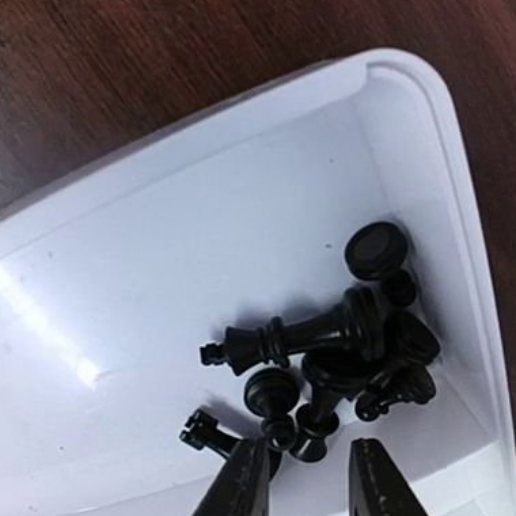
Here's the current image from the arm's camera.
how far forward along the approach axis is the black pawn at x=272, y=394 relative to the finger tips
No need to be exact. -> 27 mm
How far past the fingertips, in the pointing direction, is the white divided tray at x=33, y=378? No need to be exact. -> 21 mm
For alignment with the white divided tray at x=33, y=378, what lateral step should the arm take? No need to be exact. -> Left 80 mm
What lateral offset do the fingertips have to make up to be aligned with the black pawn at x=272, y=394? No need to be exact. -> Left 10 mm
